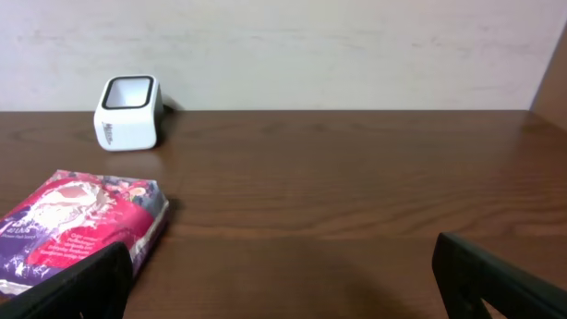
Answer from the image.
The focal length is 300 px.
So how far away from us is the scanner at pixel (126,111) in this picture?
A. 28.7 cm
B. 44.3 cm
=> B.
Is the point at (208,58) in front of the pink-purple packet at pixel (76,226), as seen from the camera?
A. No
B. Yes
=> A.
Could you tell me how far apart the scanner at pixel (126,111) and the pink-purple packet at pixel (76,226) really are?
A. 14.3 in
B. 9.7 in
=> B.
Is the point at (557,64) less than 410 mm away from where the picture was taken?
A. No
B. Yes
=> A.
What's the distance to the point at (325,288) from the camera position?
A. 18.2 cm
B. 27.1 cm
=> B.
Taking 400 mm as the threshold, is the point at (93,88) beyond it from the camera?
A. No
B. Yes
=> B.
